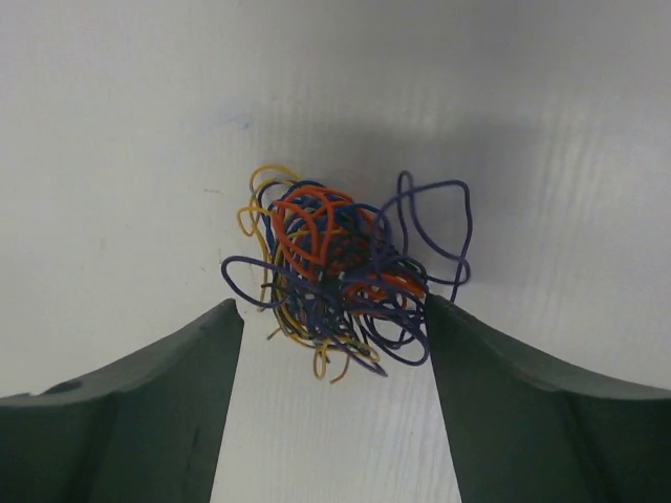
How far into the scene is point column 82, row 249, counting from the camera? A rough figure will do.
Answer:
24 cm
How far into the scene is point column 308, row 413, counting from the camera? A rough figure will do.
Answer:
23 cm
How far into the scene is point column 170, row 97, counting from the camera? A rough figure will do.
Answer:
19 cm
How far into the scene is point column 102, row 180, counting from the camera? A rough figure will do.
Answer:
22 cm
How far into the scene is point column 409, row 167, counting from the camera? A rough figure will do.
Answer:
17 cm
